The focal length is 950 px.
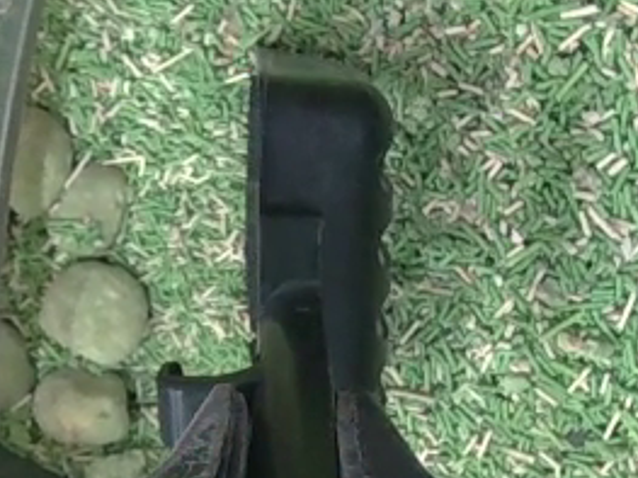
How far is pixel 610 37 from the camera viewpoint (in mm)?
206

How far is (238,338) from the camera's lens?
11.39 inches

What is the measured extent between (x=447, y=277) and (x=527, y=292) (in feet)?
0.068

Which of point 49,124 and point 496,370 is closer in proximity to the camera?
point 496,370

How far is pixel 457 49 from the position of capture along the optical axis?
0.226 meters

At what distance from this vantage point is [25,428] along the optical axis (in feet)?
1.016

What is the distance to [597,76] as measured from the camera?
0.209 m

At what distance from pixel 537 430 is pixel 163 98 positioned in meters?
0.142

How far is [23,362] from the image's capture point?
1.003ft

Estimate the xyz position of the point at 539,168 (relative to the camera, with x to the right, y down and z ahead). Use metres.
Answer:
(0.050, -0.016, 0.218)

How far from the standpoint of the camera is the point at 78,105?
0.293m

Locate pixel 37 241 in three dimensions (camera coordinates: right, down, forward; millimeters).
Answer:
(-89, 1, 302)

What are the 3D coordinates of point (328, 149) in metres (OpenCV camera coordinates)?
(0.002, -0.017, 0.178)

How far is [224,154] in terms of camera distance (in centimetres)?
28.0

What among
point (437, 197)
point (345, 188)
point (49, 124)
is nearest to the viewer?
point (345, 188)

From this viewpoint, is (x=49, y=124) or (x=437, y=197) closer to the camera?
(x=437, y=197)

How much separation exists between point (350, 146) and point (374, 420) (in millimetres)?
67

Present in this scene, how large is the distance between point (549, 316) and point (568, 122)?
47 mm

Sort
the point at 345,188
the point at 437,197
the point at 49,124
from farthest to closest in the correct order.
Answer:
the point at 49,124, the point at 437,197, the point at 345,188

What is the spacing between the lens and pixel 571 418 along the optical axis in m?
0.242

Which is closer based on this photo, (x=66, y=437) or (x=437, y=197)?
(x=437, y=197)

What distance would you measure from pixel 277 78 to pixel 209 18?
0.099 metres

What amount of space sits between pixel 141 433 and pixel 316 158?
15.8 centimetres
